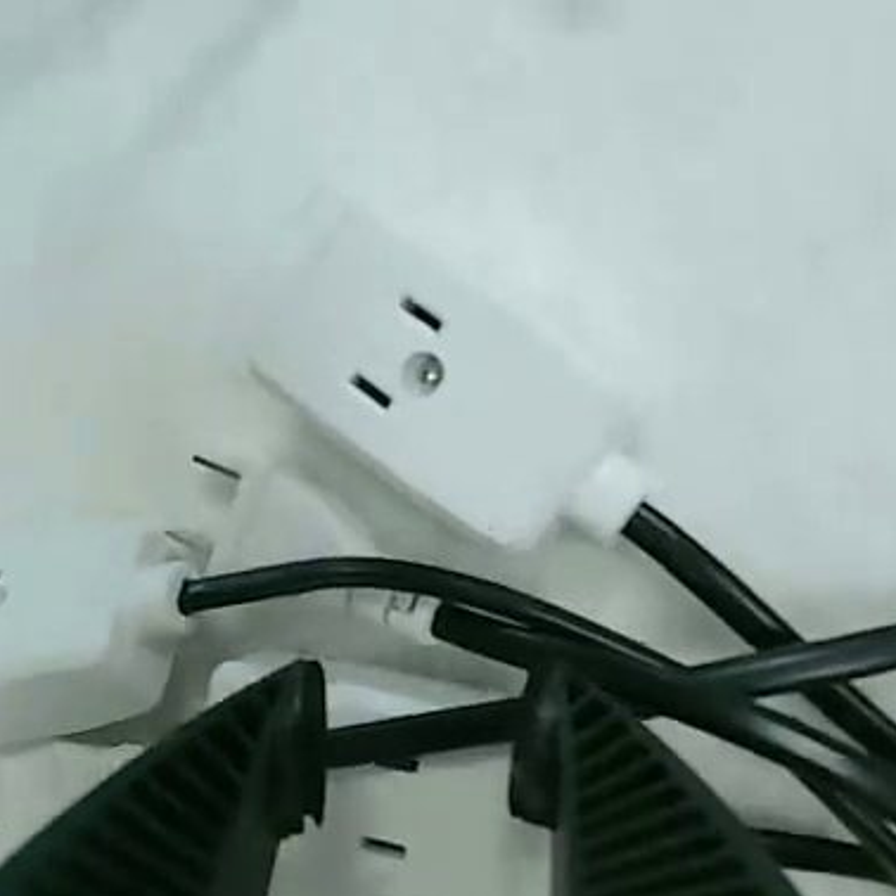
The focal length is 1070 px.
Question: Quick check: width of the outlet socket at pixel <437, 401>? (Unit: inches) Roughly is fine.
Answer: Maybe 1 in.

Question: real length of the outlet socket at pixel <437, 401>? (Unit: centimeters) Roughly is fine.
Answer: Probably 5 cm.

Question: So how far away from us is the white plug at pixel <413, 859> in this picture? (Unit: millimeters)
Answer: I'd estimate 141 mm.

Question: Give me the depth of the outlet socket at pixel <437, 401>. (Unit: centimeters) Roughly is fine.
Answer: It's 14 cm away.

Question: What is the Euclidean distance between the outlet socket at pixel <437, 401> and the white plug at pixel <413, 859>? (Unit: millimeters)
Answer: Looks like 60 mm.

